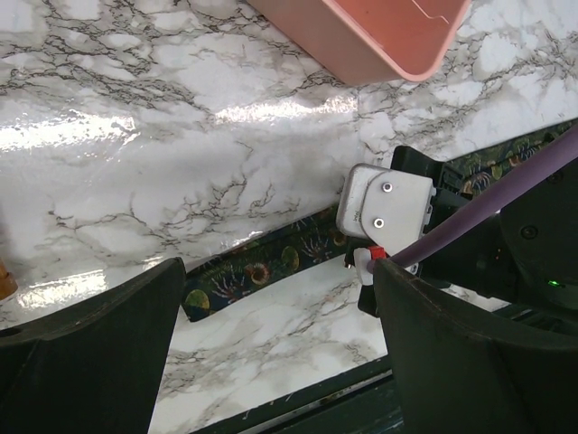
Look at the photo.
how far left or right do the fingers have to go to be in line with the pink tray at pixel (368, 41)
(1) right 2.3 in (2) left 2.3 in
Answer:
(1) right 2.3 in
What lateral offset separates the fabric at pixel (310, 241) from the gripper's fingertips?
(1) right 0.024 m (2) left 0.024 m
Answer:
(1) right 0.024 m
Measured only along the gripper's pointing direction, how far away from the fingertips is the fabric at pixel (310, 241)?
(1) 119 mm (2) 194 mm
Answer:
(1) 119 mm
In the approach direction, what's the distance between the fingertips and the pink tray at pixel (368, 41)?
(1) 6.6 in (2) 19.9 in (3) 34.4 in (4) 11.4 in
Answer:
(1) 6.6 in
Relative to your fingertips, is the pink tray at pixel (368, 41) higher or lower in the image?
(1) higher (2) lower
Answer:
(1) higher
